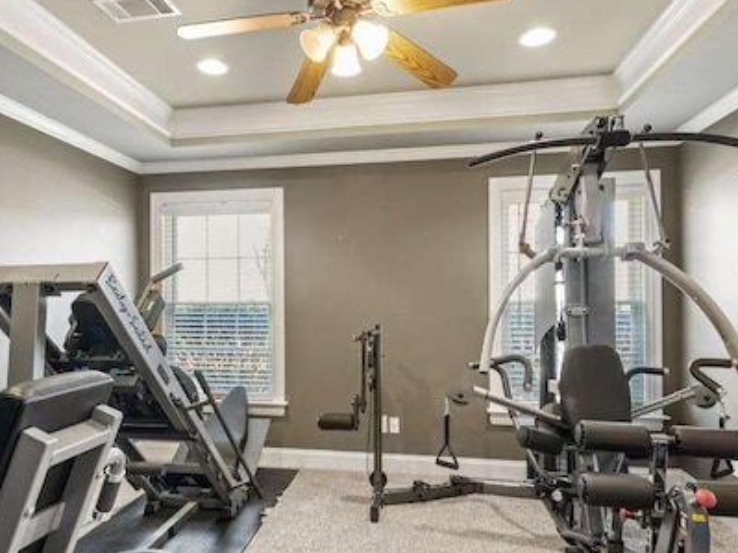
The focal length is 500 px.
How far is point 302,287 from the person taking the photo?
4093 mm

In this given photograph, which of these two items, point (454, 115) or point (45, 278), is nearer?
point (45, 278)

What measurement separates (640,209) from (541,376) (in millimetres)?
1635

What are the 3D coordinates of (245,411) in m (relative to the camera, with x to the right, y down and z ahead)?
(-0.90, 0.98, 3.45)

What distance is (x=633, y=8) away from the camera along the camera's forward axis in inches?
105

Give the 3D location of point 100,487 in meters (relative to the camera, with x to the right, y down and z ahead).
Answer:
(-0.59, 0.46, 1.01)

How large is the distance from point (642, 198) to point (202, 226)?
3.48 m

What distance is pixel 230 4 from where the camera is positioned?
2.45 metres

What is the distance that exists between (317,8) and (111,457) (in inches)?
70.1

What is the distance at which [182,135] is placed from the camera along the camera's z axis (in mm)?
3743

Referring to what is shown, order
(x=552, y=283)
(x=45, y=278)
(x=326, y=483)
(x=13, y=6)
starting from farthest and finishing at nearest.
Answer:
(x=326, y=483) → (x=552, y=283) → (x=13, y=6) → (x=45, y=278)

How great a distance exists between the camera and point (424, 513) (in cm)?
310

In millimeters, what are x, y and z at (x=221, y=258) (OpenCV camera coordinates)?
(-1285, -150, 4201)

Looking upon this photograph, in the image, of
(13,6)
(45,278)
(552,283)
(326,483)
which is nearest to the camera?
(45,278)

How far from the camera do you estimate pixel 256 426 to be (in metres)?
3.50

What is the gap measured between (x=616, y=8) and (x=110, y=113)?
291 cm

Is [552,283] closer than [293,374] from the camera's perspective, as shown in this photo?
Yes

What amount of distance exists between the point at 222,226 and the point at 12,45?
206 cm

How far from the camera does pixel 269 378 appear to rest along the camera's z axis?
4.08 meters

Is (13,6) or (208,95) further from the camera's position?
(208,95)

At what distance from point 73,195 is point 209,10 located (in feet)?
5.92

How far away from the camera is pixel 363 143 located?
389 centimetres

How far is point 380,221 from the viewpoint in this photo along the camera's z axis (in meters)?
4.04
